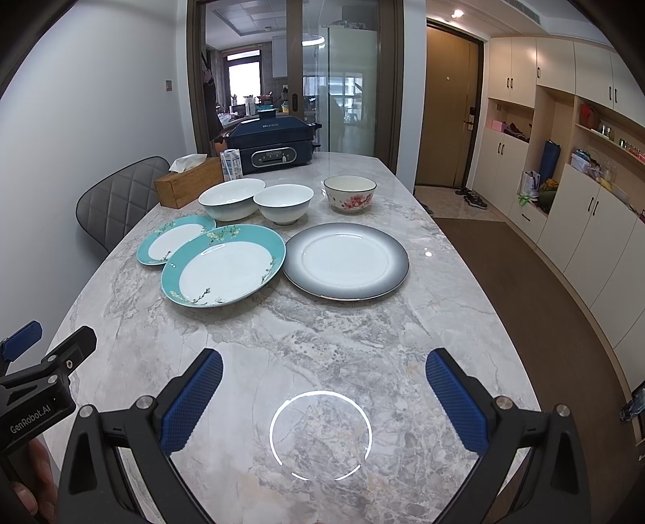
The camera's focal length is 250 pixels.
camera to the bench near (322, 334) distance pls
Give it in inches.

11.5 in

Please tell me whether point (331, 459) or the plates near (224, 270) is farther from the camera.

The plates near (224, 270)

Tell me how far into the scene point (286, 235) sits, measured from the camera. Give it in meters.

0.463 m

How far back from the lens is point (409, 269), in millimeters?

383 mm

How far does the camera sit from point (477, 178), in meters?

2.577 m

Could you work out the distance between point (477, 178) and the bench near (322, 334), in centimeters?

335.3 cm

